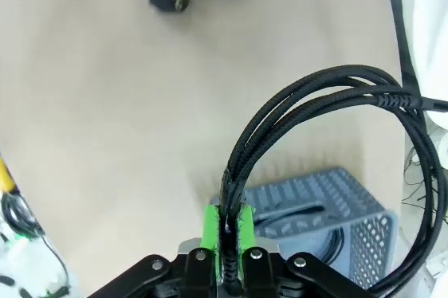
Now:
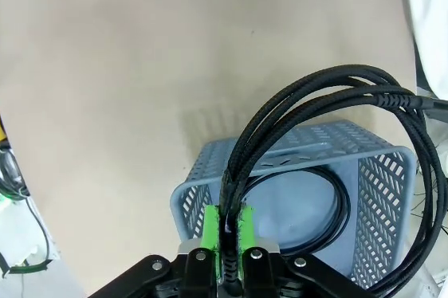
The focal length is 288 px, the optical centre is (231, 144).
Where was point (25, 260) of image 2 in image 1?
[47, 290]
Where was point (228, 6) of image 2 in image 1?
[224, 74]
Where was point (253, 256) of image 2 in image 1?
on the gripper
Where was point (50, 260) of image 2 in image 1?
[70, 286]
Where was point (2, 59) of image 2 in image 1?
[6, 126]
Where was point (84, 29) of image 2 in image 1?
[86, 101]
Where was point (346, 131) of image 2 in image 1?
[338, 183]
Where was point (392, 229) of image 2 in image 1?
[379, 262]
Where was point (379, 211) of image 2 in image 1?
[368, 245]
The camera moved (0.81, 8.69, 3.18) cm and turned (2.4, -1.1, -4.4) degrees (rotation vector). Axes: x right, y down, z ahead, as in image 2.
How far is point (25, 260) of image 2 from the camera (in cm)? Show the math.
Match in image 1: (47, 290)
Lens distortion: too large to triangulate
Depth ≈ 56.5 cm
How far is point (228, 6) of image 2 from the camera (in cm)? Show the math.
Match in image 1: (224, 74)
Lens distortion: too large to triangulate
Depth ≈ 29.6 cm
